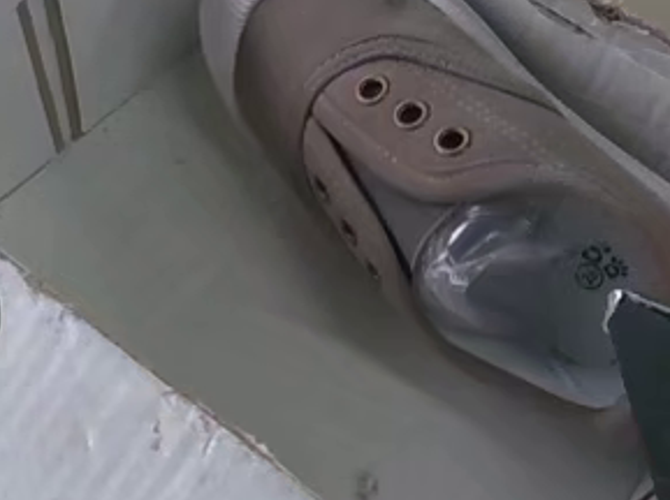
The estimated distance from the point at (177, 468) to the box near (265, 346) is 0.119 meters.
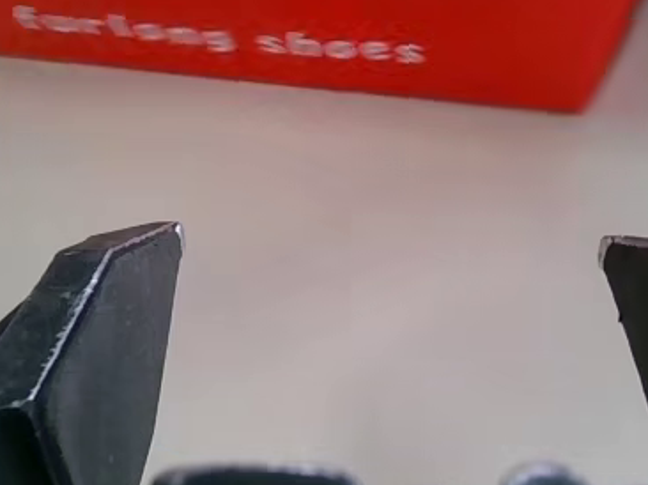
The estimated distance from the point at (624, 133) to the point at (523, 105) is 0.027 meters.
